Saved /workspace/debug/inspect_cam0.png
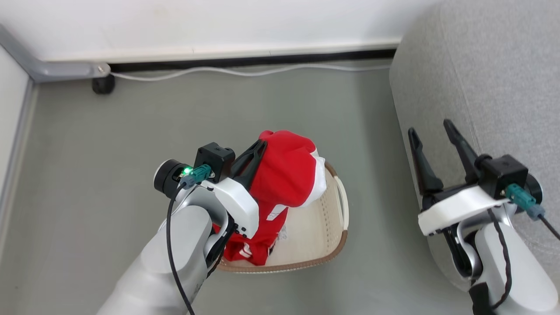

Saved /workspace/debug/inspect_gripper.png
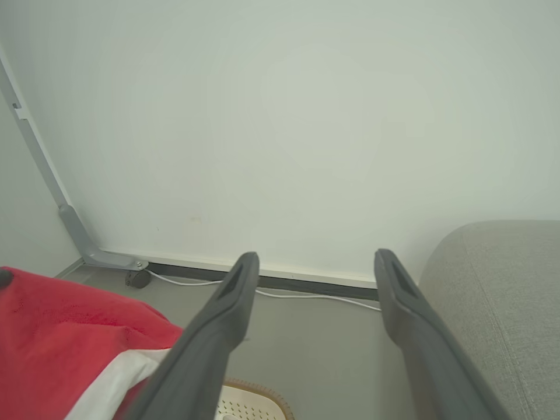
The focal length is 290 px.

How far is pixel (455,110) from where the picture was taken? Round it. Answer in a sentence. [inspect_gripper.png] The camera sees pixel (455,110) at a depth of 50 centimeters.
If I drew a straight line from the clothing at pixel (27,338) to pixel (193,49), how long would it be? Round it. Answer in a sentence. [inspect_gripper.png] The distance separating the clothing at pixel (27,338) and pixel (193,49) is roughly 57 centimeters.
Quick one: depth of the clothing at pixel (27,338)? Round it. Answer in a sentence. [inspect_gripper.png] The camera is separated from the clothing at pixel (27,338) by 17 centimeters.
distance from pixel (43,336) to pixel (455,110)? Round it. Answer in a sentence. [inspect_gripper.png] Measured point to point, pixel (43,336) and pixel (455,110) are 61 centimeters apart.
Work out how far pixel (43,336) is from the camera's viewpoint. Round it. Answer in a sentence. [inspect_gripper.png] In camera coordinates, pixel (43,336) has a depth of 17 centimeters.
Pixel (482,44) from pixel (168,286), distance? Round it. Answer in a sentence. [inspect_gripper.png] The distance of pixel (482,44) from pixel (168,286) is about 94 centimeters.
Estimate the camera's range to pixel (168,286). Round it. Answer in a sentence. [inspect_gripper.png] The scene depth at pixel (168,286) is 89 centimeters.
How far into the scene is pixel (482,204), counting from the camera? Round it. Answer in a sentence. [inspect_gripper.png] Pixel (482,204) appears at a camera distance of 56 centimeters.
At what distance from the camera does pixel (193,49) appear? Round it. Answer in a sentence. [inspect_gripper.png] The camera sees pixel (193,49) at a depth of 60 centimeters.
